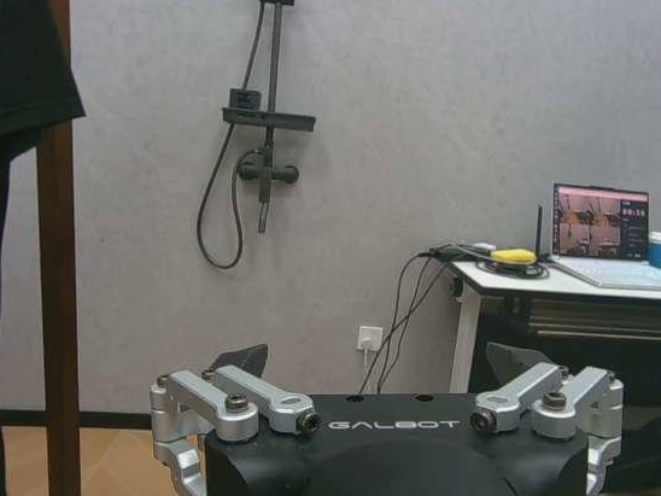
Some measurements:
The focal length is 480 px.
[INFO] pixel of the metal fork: no metal fork visible
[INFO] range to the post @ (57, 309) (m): 0.8
